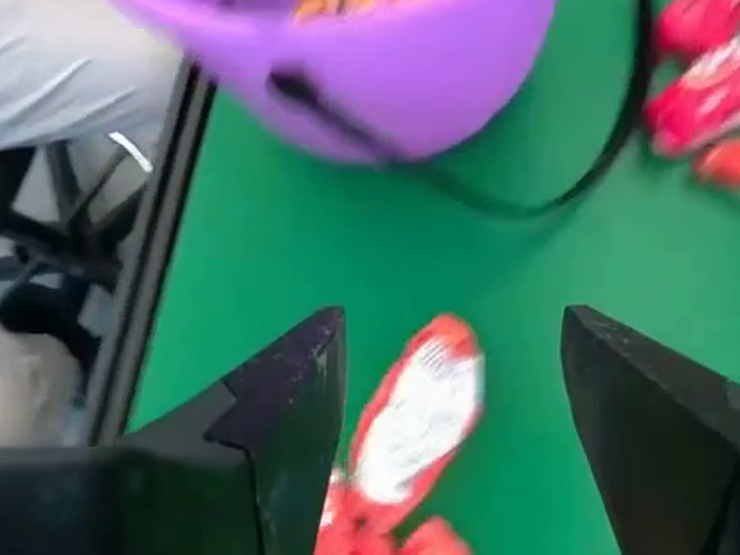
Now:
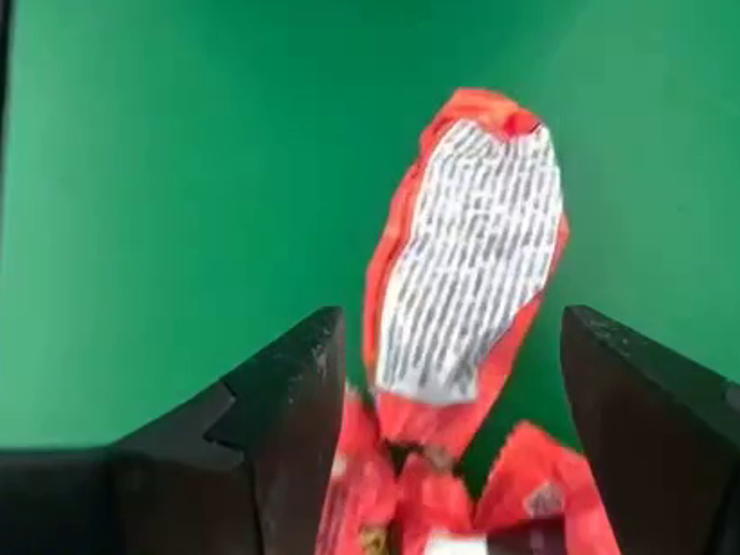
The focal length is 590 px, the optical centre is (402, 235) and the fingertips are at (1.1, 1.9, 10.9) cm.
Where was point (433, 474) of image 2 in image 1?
[374, 537]
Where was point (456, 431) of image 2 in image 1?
[392, 516]
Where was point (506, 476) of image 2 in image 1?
[415, 545]
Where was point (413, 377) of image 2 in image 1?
[375, 482]
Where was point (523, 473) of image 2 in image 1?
[427, 545]
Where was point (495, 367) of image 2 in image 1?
[422, 486]
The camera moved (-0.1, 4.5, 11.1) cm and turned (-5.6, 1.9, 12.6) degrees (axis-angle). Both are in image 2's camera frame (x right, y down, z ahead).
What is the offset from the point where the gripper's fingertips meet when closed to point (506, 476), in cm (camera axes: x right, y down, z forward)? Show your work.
Match in image 1: (415, 545)
Lens distortion: small
Corrected for the turn = (415, 545) rotated by (5.6, -1.9, -12.6) degrees = (454, 467)
Parallax in x = 454 - 506 = -52 px
Pixels from centre = 454 - 402 = 52 px
Depth = (focal length * move right - pixels from centre * move ahead) / parallax = (590 * (-0.1) - 52 * 11.1) / (-52) = (-59 - 577.2) / (-52) = -636.2 / (-52) = 12.2 cm
Right of the camera = (x - centre x) * depth / focal length = (506 - 402) * 12.2 / 590 = 2.2 cm
Down from the camera = (y - centre y) * depth / focal length = (476 - 235) * 12.2 / 590 = 5.0 cm
Offset = (right, down, depth) - fingertips = (2.2, 5.0, 12.2) - (1.1, 1.9, 10.9) = (1.1, 3.1, 1.3) cm
Between the fingers? no
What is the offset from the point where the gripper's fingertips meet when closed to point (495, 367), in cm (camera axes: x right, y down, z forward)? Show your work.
Match in image 1: (422, 486)
Lens distortion: too large to triangulate
Estimated depth ~ 12.3 cm
Right of the camera = (x - centre x) * depth / focal length = (495 - 402) * 12.3 / 590 = 1.9 cm
Down from the camera = (y - centre y) * depth / focal length = (367 - 235) * 12.3 / 590 = 2.8 cm
Offset = (right, down, depth) - fingertips = (1.9, 2.8, 12.3) - (1.1, 1.9, 10.9) = (0.8, 0.9, 1.4) cm
Between the fingers? maybe
